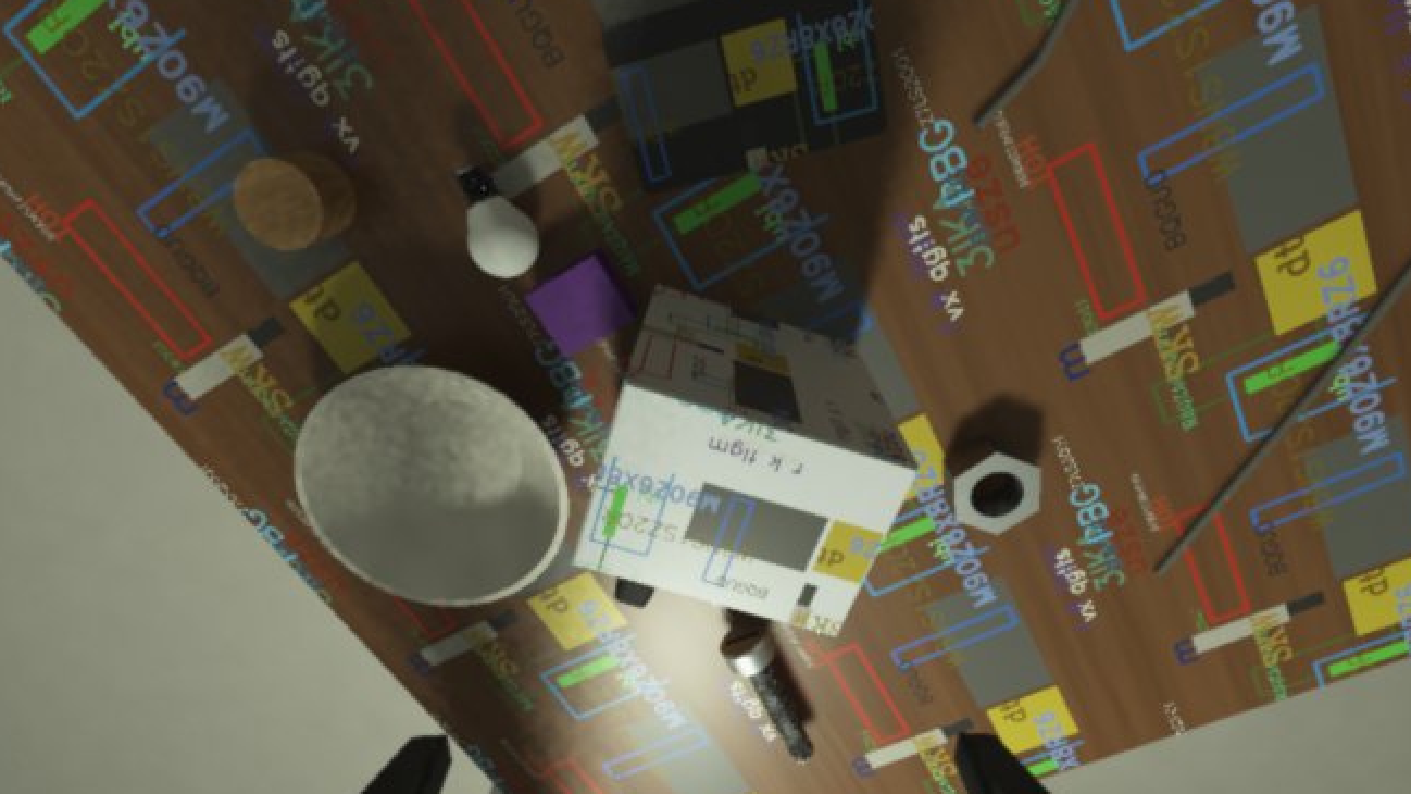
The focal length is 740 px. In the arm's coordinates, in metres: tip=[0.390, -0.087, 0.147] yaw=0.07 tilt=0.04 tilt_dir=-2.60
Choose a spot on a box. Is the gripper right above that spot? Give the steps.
Box: pixel (746, 466)
Where the gripper would land: (708, 515)
Offset right in the picture ≈ 0.010 m
Offset up in the picture ≈ 0.015 m
Picture right, in the arm's axes = (cos(yaw), sin(yaw)) = (cos(0.07), sin(0.07)) = (0.998, 0.070)
Picture up, in the arm's axes = (-sin(yaw), cos(yaw)) = (-0.070, 0.998)
Move = offset right * picture right + offset up * picture up = 0.010 * (0.998, 0.070) + 0.015 * (-0.070, 0.998) = (0.009, 0.016) m
New position = tip + move = (0.390, -0.087) + (0.009, 0.016) = (0.399, -0.071) m
Distance to move = sqrt(0.009^2 + 0.016^2) = 0.018 m
Lined up (within 0.02 m)? 0.018 < 0.02, so yes
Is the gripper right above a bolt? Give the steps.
Bolt: pixel (753, 658)
Where the gripper would land: (708, 515)
Offset right in the picture ≈ 0.017 m
Offset up in the picture ≈ -0.119 m
Picture right, in the arm's axes = (cos(yaw), sin(yaw)) = (cos(0.07), sin(0.07)) = (0.998, 0.070)
Picture up, in the arm's axes = (-sin(yaw), cos(yaw)) = (-0.070, 0.998)
Move = offset right * picture right + offset up * picture up = 0.017 * (0.998, 0.070) + (-0.119) * (-0.070, 0.998) = (0.025, -0.118) m
New position = tip + move = (0.390, -0.087) + (0.025, -0.118) = (0.415, -0.205) m
Distance to move = sqrt(0.025^2 + (-0.118)^2) = 0.121 m
Lined up (within 0.02 m)? 0.121 >= 0.02, so no
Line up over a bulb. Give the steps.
Bulb: pixel (496, 227)
Where the gripper would land: (708, 515)
Offset right in the picture ≈ -0.072 m
Offset up in the picture ≈ 0.063 m
Picture right, in the arm's axes = (cos(yaw), sin(yaw)) = (cos(0.07), sin(0.07)) = (0.998, 0.070)
Picture up, in the arm's axes = (-sin(yaw), cos(yaw)) = (-0.070, 0.998)
Move = offset right * picture right + offset up * picture up = -0.072 * (0.998, 0.070) + 0.063 * (-0.070, 0.998) = (-0.076, 0.058) m
New position = tip + move = (0.390, -0.087) + (-0.076, 0.058) = (0.314, -0.029) m
Distance to move = sqrt((-0.076)^2 + 0.058^2) = 0.096 m
Lined up before the move (within 0.02 m)? 0.096 >= 0.02, so no
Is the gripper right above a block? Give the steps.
Block: pixel (583, 303)
Where the gripper would land: (708, 515)
Offset right in the picture ≈ -0.046 m
Offset up in the picture ≈ 0.035 m
Picture right, in the arm's axes = (cos(yaw), sin(yaw)) = (cos(0.07), sin(0.07)) = (0.998, 0.070)
Picture up, in the arm's axes = (-sin(yaw), cos(yaw)) = (-0.070, 0.998)
Move = offset right * picture right + offset up * picture up = -0.046 * (0.998, 0.070) + 0.035 * (-0.070, 0.998) = (-0.048, 0.032) m
New position = tip + move = (0.390, -0.087) + (-0.048, 0.032) = (0.342, -0.055) m
Distance to move = sqrt((-0.048)^2 + 0.032^2) = 0.058 m
Lined up (within 0.02 m)? 0.058 >= 0.02, so no
